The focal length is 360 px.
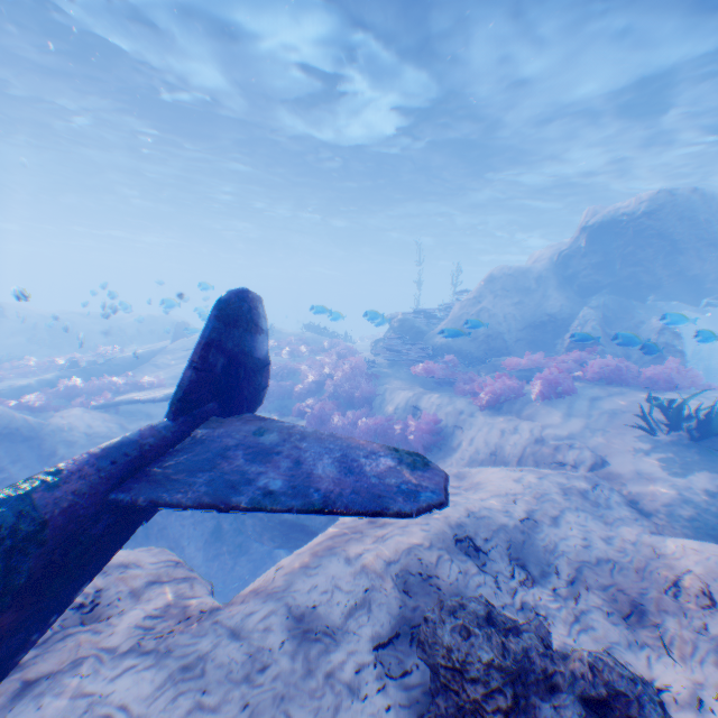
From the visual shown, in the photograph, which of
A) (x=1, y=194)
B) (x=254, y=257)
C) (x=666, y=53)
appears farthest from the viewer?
(x=254, y=257)

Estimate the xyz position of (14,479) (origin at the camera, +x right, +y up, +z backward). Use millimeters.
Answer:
(-8889, -3107, -9250)

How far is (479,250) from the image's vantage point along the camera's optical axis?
42.5 metres

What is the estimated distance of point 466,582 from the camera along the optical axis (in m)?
3.79

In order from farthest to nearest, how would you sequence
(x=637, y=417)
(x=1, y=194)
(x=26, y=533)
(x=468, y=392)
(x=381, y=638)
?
(x=1, y=194)
(x=468, y=392)
(x=637, y=417)
(x=381, y=638)
(x=26, y=533)

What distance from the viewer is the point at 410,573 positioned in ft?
12.2

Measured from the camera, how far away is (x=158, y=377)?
48.3 ft

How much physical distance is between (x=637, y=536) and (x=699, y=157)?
74.9ft

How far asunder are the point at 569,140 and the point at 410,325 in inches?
479

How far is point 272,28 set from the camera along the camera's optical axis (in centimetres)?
1175

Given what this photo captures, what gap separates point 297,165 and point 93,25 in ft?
36.9

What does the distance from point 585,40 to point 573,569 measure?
1534 centimetres

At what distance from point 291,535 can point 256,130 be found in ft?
61.8

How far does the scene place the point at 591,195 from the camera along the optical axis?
24.1 metres

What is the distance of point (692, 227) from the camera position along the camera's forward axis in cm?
1259

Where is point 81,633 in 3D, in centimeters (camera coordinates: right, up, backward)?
(-209, -207, -270)

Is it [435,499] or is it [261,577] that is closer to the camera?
[435,499]

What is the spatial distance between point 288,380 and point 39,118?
18837mm

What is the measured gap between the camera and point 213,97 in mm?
15617

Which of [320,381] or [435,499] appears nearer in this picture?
[435,499]

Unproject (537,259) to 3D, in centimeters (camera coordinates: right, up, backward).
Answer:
(821, 455, -1647)

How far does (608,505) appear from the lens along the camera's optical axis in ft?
18.7

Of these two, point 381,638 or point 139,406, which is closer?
point 381,638
